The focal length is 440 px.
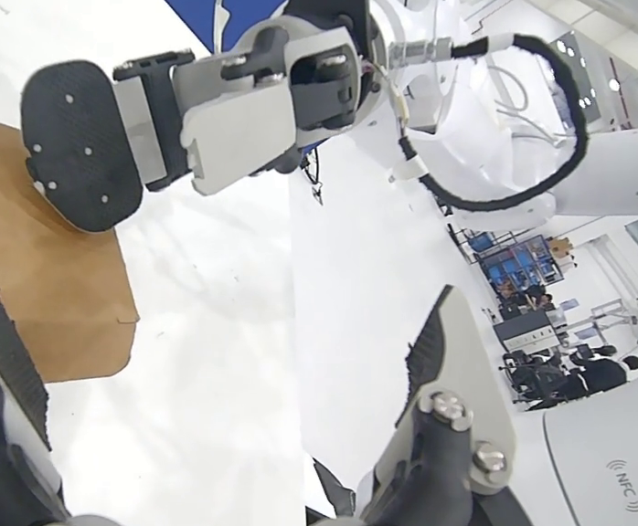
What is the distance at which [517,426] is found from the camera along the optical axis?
448mm

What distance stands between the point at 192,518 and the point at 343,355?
2276 millimetres

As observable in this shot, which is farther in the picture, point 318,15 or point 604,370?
point 604,370

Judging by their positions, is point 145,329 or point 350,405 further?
point 350,405

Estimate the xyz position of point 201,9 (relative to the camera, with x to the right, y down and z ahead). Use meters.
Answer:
(-0.270, -0.602, 1.001)

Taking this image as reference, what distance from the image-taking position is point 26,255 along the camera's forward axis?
12.8 cm

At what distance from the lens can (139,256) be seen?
0.948ft

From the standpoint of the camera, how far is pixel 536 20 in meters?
7.17

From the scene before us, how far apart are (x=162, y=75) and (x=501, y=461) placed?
164 millimetres

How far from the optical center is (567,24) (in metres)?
7.13

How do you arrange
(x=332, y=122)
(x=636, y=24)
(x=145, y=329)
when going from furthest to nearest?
(x=636, y=24) → (x=145, y=329) → (x=332, y=122)

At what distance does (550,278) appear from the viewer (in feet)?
22.82

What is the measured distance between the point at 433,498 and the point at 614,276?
318.96 inches

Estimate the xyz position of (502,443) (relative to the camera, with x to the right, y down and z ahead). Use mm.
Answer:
(34, 34, 90)

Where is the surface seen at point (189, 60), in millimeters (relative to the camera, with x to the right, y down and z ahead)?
(-52, -84, 175)

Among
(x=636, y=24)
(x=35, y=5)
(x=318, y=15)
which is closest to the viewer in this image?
(x=318, y=15)

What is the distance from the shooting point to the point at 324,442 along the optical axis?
1893mm

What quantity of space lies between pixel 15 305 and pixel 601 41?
8.78 meters

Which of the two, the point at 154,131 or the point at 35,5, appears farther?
the point at 35,5

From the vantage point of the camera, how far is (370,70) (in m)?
0.22

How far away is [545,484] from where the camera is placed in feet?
1.28

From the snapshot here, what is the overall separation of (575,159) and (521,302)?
723.9 centimetres

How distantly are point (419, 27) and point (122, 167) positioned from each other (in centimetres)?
18.6
